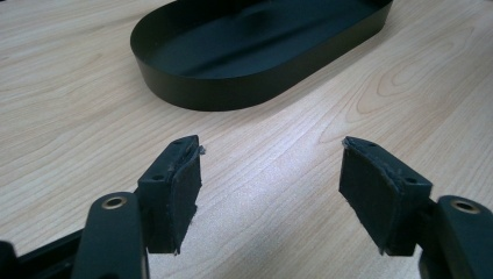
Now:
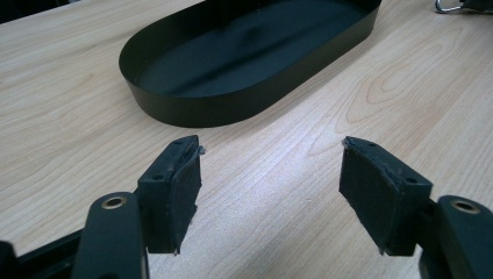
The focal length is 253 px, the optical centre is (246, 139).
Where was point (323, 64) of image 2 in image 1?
[335, 55]
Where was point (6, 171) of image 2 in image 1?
[12, 144]
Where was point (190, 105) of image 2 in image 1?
[202, 86]
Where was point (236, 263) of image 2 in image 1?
[245, 243]
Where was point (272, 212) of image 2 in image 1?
[282, 195]
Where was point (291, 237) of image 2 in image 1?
[300, 221]
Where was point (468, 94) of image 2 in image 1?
[478, 92]
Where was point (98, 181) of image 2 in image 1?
[106, 158]
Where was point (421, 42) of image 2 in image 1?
[432, 39]
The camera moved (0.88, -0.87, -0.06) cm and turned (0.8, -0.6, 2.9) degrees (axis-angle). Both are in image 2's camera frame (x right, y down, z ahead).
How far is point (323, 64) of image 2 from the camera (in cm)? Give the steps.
Same point in image 1: (335, 55)
Lens distortion: small
With the camera's turn undone = (335, 55) rotated by (-0.8, 0.6, -2.9) degrees = (333, 54)
Parallax in x = 333 - 323 = 10 px
Pixels from centre = 333 - 246 = 87 px
Depth = (focal length * move right - pixels from centre * move ahead) / parallax = (253 * 0.88 - 87 * (-0.06)) / 10 = (222.64 - (-5.22)) / 10 = 227.86 / 10 = 22.8 cm
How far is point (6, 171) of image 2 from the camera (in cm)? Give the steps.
Same point in image 1: (12, 144)
Lens distortion: small
With the camera's turn undone = (12, 144) rotated by (-0.8, 0.6, -2.9) degrees = (17, 159)
Parallax in y = 159 - 171 = -12 px
Pixels from centre = 159 - 139 = 20 px
Depth = (focal length * move down - pixels from centre * move ahead) / parallax = (253 * (-0.87) - 20 * (-0.06)) / (-12) = (-220.11 - (-1.2)) / (-12) = -218.91 / (-12) = 18.2 cm
